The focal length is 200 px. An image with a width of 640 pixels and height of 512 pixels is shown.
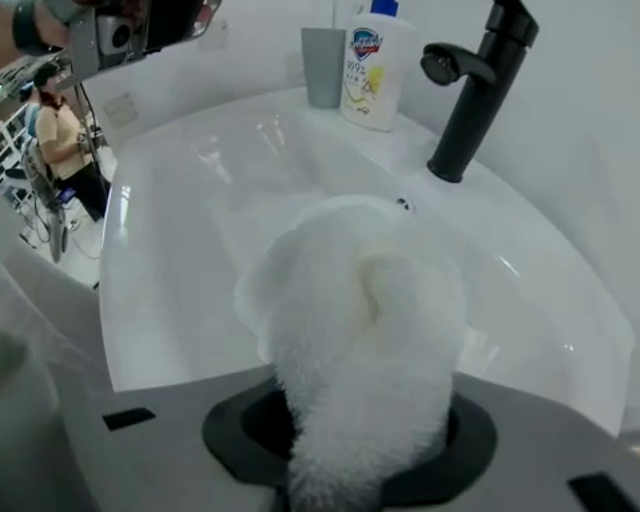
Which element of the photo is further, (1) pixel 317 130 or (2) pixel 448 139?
(1) pixel 317 130

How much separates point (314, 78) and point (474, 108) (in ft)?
0.777

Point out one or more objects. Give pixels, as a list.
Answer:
- towel [356,309]
- sink [195,241]

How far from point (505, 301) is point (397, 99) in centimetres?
26.6

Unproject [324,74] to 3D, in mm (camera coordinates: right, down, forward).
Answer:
(-4, -265, 237)

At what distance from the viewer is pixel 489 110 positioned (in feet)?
0.384

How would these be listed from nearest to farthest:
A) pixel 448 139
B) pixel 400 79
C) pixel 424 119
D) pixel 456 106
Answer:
pixel 456 106 < pixel 448 139 < pixel 400 79 < pixel 424 119

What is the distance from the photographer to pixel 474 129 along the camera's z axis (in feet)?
0.447

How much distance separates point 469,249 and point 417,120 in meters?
0.246

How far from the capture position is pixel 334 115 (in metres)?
0.271

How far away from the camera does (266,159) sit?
10.42 inches

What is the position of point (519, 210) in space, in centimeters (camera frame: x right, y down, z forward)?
(22.6, -5.3, 16.1)

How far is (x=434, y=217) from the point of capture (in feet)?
0.575

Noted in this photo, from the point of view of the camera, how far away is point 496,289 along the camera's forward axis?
141mm

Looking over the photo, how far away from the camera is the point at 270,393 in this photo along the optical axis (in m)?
0.069

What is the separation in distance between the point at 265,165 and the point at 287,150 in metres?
0.041

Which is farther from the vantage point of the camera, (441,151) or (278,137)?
(278,137)

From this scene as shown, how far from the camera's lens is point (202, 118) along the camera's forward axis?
0.279 m
